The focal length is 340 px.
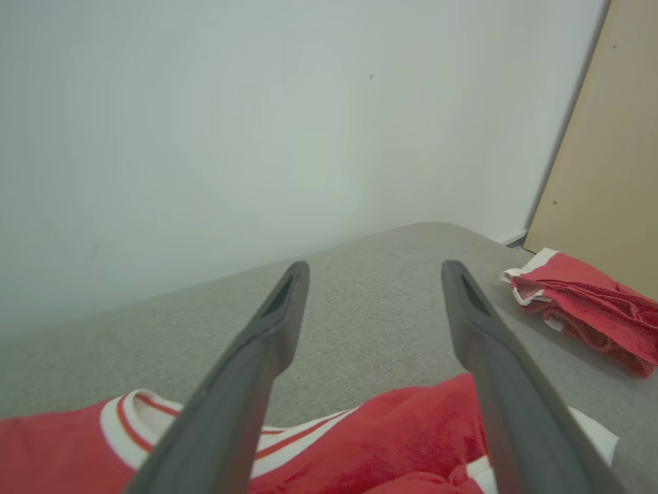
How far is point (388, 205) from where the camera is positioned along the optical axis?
651 mm

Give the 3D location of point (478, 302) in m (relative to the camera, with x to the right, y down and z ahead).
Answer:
(0.041, 0.015, 0.085)

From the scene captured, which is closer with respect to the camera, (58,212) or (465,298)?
(465,298)

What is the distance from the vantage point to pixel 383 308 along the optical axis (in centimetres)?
30.7

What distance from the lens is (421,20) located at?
0.52 metres

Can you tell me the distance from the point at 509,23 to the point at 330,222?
21.59 inches

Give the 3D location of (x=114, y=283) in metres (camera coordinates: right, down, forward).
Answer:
(-0.265, 0.045, 0.435)

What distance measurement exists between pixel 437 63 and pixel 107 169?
52.8 centimetres

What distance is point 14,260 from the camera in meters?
0.37

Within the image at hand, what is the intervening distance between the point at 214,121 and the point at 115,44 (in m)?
0.12

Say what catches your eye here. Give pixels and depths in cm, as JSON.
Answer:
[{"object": "shirt", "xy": [405, 432], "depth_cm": 16.5}]

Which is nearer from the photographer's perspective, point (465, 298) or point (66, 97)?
point (465, 298)

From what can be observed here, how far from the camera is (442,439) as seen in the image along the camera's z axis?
163mm

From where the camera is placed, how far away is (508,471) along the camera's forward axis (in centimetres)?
5.5

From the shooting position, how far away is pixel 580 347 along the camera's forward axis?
0.29m

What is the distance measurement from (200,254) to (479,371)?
46.2 centimetres

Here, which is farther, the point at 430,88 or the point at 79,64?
the point at 430,88

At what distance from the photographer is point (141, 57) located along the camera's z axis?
1.182ft
